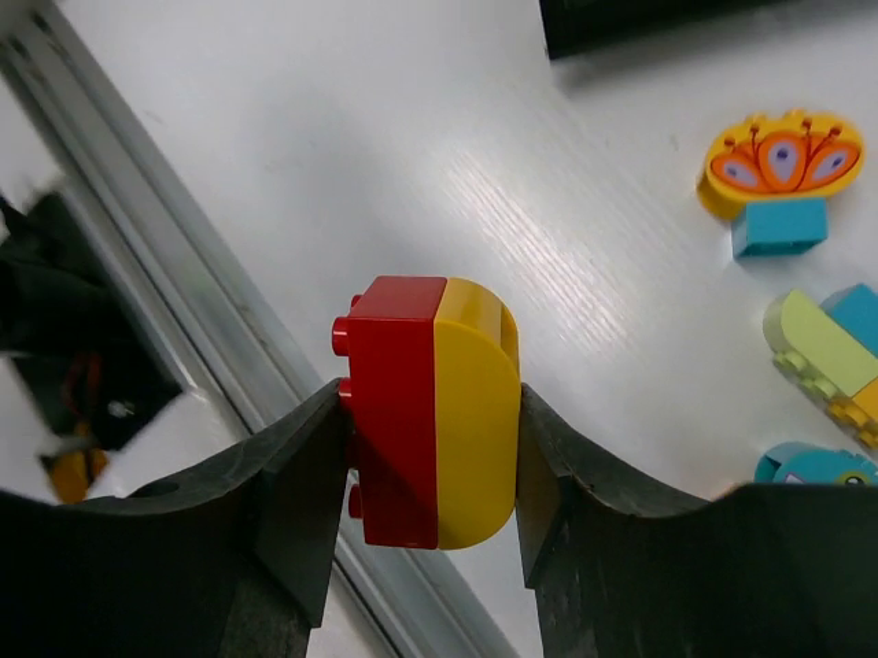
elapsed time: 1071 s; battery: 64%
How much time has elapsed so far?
The elapsed time is 1071 s.
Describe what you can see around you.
My two dark gripper fingers are holding a red and yellow toy block above a pale, glossy surface. More colourful blocks lie on the right, including a yellow one with a printed design and some blue and light green ones. A dark object is at the top edge, and a metal rail runs diagonally on the left with blurry dark items beyond it.
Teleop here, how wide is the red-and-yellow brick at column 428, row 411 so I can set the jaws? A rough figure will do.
~4 cm
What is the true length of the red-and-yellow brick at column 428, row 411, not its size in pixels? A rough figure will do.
~7 cm
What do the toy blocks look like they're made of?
Hard, shiny plastic.
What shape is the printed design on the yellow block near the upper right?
A butterfly shape.
